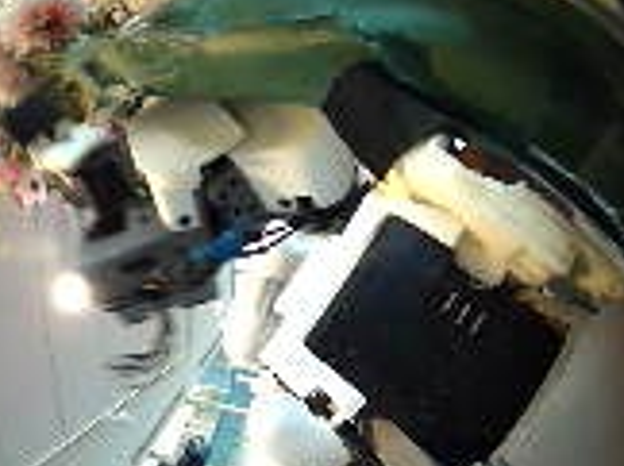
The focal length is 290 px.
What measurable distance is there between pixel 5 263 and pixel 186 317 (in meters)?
2.665

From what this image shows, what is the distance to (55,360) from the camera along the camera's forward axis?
1.258 metres

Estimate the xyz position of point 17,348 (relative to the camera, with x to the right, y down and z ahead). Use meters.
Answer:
(-1.617, 0.570, 0.973)

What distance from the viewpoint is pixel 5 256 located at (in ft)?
3.304

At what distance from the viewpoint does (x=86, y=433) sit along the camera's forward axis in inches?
55.20

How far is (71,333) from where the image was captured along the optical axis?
1.461m

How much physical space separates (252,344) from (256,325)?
2.6 centimetres

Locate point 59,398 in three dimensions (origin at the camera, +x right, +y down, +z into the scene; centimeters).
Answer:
(-163.0, 106.0, 121.6)

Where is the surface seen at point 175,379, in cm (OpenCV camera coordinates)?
(-163.3, 181.3, 304.9)

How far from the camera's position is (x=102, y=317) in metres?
1.840

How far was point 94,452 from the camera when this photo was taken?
1.430 m

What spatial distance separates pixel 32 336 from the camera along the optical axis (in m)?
1.106

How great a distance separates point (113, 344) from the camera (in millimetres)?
1954

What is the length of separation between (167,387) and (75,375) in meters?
1.658

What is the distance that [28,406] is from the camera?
94.3 cm
